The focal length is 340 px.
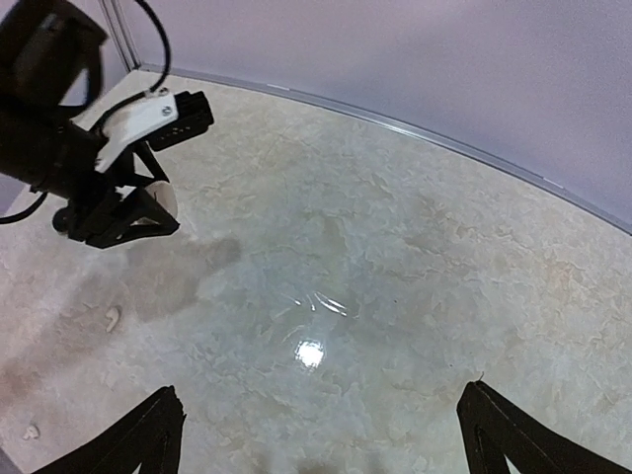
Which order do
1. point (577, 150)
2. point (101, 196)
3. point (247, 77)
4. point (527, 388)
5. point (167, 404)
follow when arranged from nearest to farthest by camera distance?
point (167, 404), point (101, 196), point (527, 388), point (577, 150), point (247, 77)

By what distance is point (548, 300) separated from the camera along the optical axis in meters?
0.373

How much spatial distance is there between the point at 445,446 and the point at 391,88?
500 millimetres

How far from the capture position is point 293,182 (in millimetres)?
456

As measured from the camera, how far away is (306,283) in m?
0.386

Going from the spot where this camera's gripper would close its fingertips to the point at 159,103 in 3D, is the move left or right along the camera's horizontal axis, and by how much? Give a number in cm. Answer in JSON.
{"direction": "left", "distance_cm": 11.3}

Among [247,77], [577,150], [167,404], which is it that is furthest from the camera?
[247,77]

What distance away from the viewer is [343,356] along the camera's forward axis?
34.5 centimetres

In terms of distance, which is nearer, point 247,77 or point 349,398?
point 349,398

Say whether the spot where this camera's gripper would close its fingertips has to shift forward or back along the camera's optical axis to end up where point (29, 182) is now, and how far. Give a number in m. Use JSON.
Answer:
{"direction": "forward", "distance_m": 0.081}

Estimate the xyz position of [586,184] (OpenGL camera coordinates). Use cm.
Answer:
(46.4, 8.9, -44.9)

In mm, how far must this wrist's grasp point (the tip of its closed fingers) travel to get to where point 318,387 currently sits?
259

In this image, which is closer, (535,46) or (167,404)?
(167,404)

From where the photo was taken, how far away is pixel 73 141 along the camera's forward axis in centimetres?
19.2

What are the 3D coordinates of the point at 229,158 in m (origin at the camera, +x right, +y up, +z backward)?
(-0.129, 0.113, -0.477)

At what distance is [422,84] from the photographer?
0.462 m

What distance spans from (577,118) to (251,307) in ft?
1.717

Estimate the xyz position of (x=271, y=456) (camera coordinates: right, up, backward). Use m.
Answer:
(-0.047, -0.226, -0.291)

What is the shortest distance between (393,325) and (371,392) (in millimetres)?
79

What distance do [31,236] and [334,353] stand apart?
0.502m

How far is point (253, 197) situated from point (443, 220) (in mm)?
257

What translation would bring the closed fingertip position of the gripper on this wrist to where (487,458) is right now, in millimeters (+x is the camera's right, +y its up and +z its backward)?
(48, -13, 18)

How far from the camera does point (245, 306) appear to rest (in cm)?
37.1

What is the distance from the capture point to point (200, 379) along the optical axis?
12.95 inches

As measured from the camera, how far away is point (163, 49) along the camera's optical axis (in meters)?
0.591

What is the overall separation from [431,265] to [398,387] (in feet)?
0.504

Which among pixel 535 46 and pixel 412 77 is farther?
pixel 412 77
